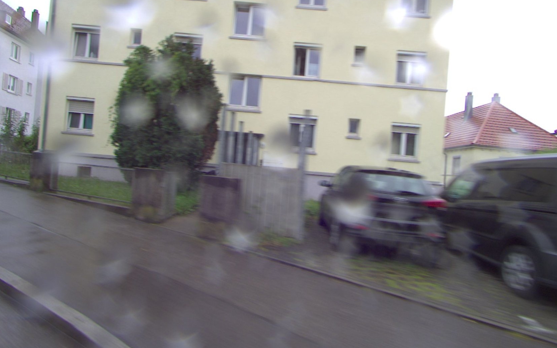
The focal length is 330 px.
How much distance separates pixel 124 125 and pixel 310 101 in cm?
685

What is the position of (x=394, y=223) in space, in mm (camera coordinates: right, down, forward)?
(1750, 712, 4913)

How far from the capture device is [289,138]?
43.6 ft

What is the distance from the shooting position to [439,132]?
12.9 m

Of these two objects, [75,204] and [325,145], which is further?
[325,145]

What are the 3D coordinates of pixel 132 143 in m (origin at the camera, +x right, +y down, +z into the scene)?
(-4.07, -0.83, 9.32)

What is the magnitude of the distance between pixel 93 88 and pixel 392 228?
1306cm

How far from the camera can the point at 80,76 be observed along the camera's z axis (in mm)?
13362

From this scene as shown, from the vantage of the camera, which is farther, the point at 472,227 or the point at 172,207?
the point at 172,207

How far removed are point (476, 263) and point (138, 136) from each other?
8.63 m

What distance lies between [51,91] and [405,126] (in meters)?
14.2

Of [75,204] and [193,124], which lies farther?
[193,124]

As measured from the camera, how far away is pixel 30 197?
7.39 metres

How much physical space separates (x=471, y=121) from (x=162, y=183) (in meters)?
32.1

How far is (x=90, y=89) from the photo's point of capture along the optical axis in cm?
1336

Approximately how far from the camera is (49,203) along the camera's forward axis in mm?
6862

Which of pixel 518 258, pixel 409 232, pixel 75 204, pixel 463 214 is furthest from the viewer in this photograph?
pixel 75 204

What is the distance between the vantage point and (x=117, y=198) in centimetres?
755

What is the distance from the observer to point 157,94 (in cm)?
870

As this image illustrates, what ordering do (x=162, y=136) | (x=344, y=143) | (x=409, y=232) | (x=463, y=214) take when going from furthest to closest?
(x=344, y=143) → (x=162, y=136) → (x=463, y=214) → (x=409, y=232)

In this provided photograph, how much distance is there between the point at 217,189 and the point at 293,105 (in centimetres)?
828

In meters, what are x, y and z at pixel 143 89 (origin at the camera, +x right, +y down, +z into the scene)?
(-3.66, -2.21, 9.09)

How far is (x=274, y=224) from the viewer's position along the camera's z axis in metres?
5.81
